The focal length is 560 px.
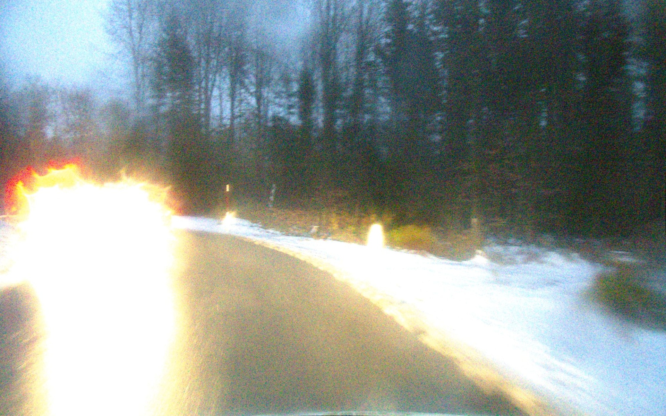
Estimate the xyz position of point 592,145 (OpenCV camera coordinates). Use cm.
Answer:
(1605, -355, 3543)

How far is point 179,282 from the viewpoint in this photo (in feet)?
37.3

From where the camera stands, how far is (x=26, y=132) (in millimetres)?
10811

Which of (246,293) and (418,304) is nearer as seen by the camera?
(418,304)

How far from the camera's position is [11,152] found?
35.3 feet

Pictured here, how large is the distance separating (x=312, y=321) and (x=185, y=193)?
3766 cm

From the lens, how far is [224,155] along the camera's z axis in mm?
52990

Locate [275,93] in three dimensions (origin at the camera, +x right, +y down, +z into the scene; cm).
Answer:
(-670, -1127, 5973)

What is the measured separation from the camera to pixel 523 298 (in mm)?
11284

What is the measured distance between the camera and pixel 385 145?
2733 centimetres

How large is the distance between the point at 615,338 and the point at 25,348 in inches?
320

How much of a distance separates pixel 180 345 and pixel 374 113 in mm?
46078

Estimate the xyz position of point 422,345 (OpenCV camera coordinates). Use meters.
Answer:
(0.93, 1.48, 6.18)

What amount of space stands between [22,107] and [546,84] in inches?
1045

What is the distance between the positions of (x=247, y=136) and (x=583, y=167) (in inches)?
1286

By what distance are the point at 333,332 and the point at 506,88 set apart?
167 feet

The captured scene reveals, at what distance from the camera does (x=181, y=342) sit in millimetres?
6540

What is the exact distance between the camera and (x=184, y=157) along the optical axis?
43960 millimetres

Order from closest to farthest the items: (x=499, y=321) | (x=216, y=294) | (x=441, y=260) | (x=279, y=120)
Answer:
(x=499, y=321)
(x=216, y=294)
(x=441, y=260)
(x=279, y=120)

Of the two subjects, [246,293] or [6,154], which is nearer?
[246,293]

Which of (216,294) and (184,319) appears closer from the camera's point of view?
(184,319)

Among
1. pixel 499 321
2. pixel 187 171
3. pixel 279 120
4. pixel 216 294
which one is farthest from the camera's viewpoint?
pixel 279 120

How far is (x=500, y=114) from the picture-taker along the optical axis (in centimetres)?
4593
